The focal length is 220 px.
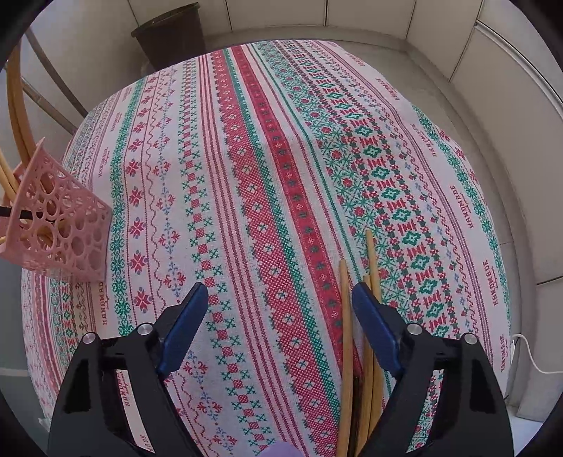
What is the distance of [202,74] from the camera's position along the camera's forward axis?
0.200 meters

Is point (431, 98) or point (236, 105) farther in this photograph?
point (431, 98)

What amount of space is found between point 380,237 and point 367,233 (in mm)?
10

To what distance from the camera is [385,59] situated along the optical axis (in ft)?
2.134

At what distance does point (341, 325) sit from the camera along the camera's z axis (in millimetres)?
117

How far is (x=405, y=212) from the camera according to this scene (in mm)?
138

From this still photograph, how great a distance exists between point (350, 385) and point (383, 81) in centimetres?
28.2

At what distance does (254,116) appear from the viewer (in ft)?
0.538

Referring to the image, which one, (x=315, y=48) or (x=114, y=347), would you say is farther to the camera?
(x=315, y=48)

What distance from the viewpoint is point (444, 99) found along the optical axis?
0.562 meters

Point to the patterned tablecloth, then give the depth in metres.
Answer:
[246,175], 0.149 metres

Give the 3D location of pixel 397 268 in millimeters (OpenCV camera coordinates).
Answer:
(76, 25, 127)

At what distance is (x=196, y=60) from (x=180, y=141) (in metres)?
0.170

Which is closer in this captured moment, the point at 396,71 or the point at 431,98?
the point at 431,98

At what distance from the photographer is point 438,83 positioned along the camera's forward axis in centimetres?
56.1

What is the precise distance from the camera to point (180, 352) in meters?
0.073

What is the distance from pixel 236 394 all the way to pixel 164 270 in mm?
96

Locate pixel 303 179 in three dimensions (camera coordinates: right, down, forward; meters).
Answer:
(0.015, -0.035, 0.146)
